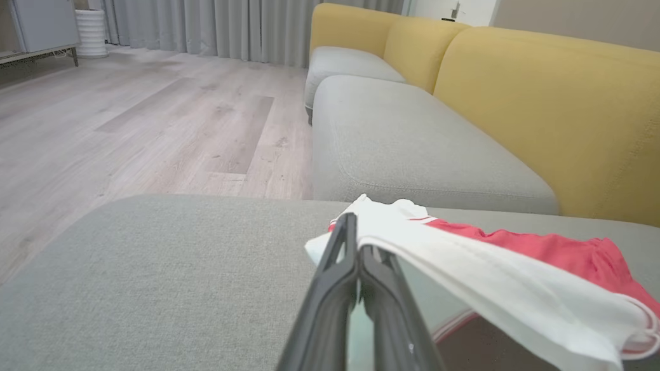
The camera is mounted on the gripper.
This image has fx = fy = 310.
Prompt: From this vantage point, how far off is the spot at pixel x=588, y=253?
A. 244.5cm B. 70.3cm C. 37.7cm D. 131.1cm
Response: C

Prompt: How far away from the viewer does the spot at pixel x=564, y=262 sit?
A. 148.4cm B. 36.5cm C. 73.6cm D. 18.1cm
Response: B

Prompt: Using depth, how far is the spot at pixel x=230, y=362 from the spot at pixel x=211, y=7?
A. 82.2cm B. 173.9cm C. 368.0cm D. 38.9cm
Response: C

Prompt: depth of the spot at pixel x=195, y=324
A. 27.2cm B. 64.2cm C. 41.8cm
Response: A

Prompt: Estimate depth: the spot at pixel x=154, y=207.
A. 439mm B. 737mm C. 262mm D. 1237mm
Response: A

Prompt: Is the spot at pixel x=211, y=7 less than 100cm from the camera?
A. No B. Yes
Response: A

